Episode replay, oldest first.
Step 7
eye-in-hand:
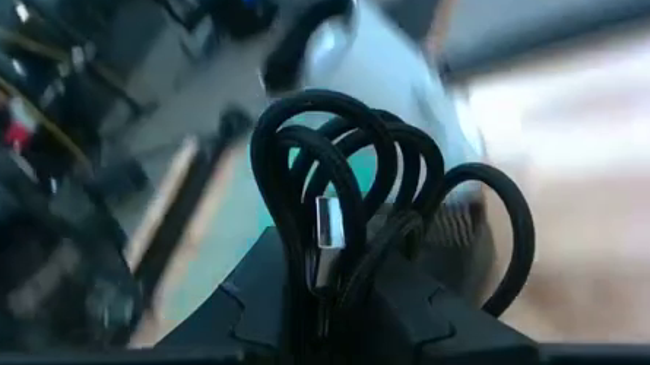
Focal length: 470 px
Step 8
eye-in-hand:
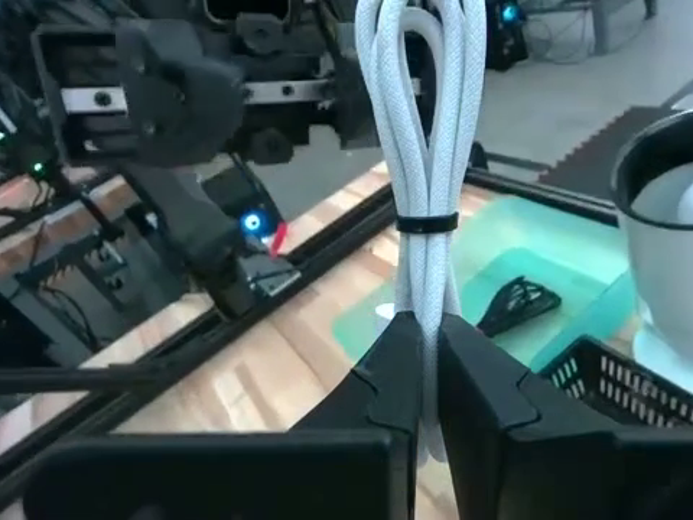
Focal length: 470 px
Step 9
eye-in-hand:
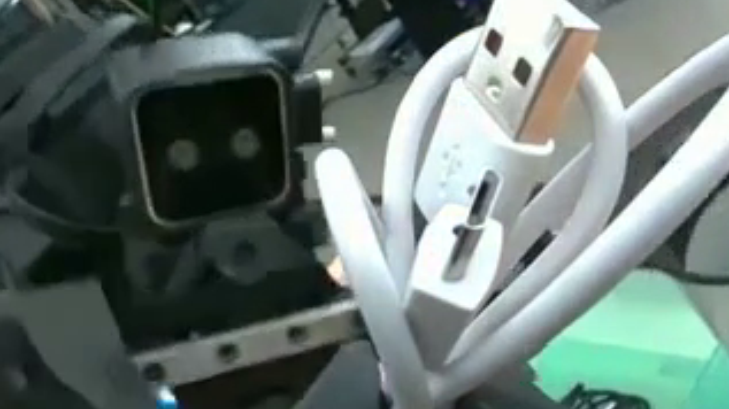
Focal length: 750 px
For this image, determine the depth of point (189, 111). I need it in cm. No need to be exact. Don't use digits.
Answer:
Twenty centimetres
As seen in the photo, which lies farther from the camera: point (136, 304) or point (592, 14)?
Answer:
Point (592, 14)
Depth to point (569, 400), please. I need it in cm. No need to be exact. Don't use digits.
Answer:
Fifty-one centimetres
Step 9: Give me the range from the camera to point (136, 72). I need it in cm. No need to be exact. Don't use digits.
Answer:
Twenty centimetres
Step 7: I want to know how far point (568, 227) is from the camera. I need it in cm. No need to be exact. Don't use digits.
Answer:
Thirty-six centimetres
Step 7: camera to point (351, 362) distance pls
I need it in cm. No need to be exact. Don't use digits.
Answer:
Nine centimetres
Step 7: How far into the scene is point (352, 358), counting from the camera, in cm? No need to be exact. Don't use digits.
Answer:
Nine centimetres
